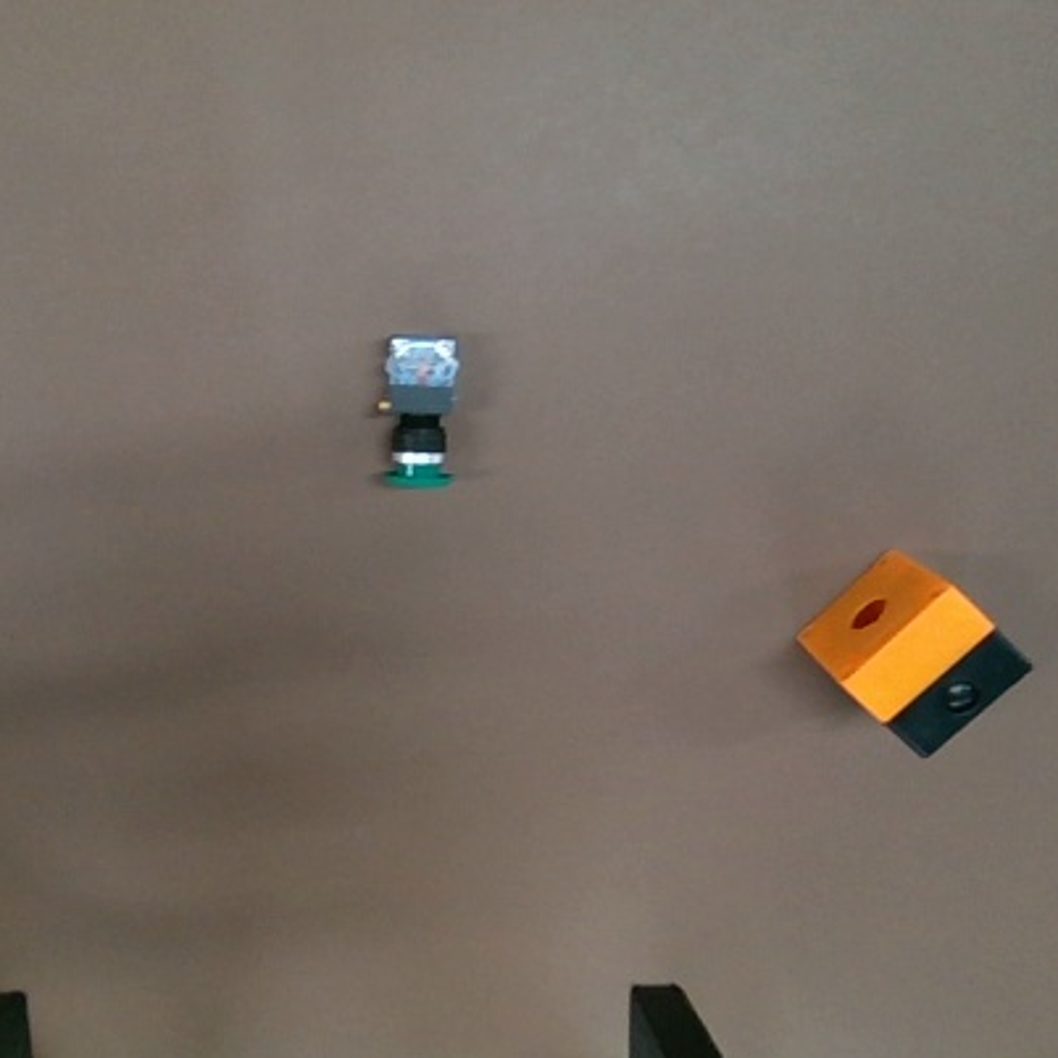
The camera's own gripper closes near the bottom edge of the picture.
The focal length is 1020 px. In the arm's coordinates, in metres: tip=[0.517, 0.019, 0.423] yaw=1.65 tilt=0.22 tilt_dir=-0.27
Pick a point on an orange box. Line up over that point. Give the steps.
Orange box: pixel (904, 625)
Where the gripper would land: (429, 500)
Offset right in the picture ~ 0.239 m
Offset up in the picture ~ -0.048 m
Picture right, in the arm's axes = (cos(yaw), sin(yaw)) = (cos(1.65), sin(1.65)) = (-0.079, 0.997)
Picture up, in the arm's axes = (-sin(yaw), cos(yaw)) = (-0.997, -0.079)
Move = offset right * picture right + offset up * picture up = 0.239 * (-0.079, 0.997) + (-0.048) * (-0.997, -0.079) = (0.029, 0.242) m
New position = tip + move = (0.517, 0.019) + (0.029, 0.242) = (0.546, 0.261) m
Length of the move = sqrt(0.029**2 + 0.242**2) = 0.244 m
Lined up to begin with (within 0.02 m)? 0.244 >= 0.02, so no
